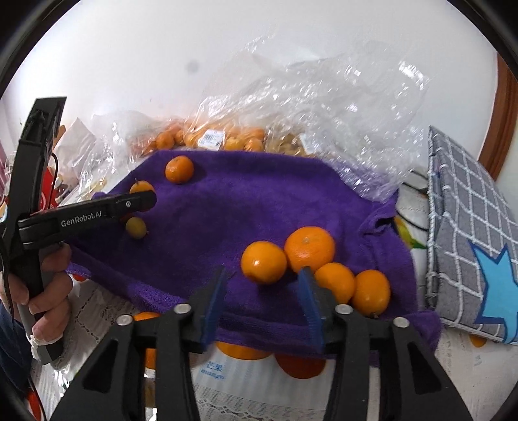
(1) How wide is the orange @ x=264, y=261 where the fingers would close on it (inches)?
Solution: 1.3
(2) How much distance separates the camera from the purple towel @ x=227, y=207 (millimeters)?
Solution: 221
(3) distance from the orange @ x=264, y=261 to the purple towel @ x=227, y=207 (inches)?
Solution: 4.0
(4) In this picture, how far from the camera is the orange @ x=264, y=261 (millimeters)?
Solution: 139
